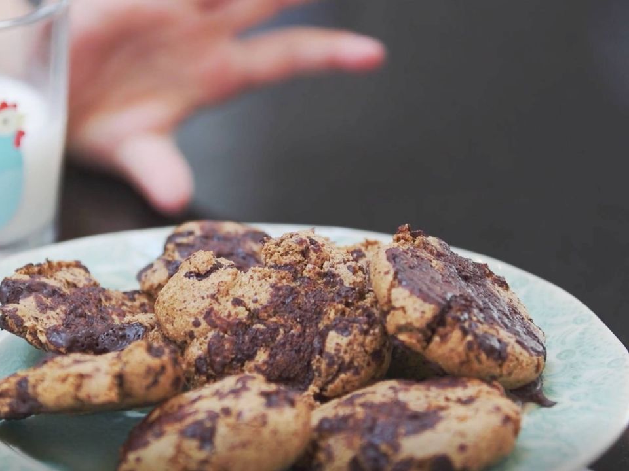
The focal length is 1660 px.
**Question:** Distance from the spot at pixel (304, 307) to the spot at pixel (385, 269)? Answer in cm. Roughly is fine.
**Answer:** That's roughly 3 cm.

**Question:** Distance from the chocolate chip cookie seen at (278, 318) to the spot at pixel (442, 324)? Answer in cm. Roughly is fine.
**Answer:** That's roughly 5 cm.

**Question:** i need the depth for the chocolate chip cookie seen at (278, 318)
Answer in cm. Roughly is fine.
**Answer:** I'd say 45 cm.

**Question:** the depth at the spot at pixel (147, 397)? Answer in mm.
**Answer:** Depth: 418 mm.

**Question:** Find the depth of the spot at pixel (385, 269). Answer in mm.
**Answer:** About 435 mm.

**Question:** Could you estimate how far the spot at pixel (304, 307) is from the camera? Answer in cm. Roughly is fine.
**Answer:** Close to 45 cm.

